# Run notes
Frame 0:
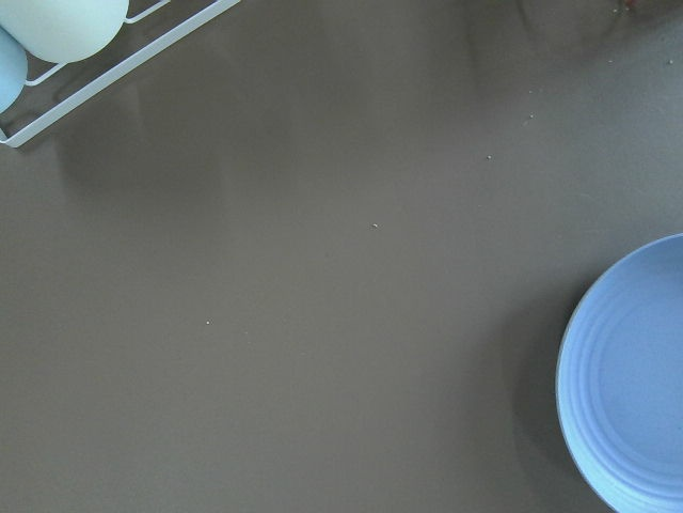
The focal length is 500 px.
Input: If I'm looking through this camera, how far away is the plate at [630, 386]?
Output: ~0.379 m.
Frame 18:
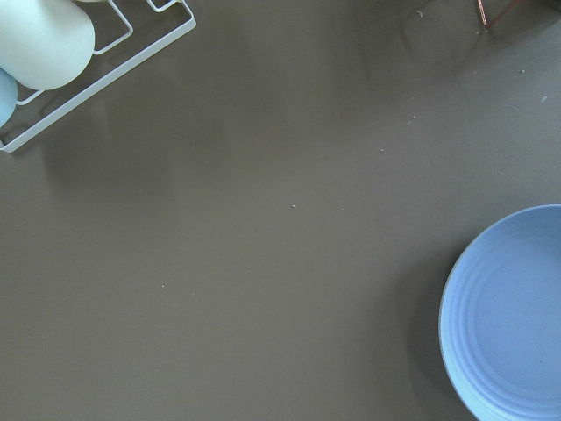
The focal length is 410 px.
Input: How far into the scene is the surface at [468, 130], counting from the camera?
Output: ~0.401 m.
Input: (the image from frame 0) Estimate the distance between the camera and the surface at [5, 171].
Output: ~0.376 m.
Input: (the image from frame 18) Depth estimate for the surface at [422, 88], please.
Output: ~0.402 m.
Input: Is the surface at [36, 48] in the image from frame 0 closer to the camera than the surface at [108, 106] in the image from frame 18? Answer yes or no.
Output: Yes.
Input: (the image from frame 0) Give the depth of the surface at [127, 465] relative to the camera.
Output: ~0.373 m.
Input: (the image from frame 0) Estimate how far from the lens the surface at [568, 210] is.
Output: ~0.383 m.
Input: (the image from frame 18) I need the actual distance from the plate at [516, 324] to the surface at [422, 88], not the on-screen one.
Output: ~0.247 m.
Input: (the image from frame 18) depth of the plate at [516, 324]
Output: ~0.390 m.
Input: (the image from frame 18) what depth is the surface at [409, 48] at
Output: ~0.404 m.
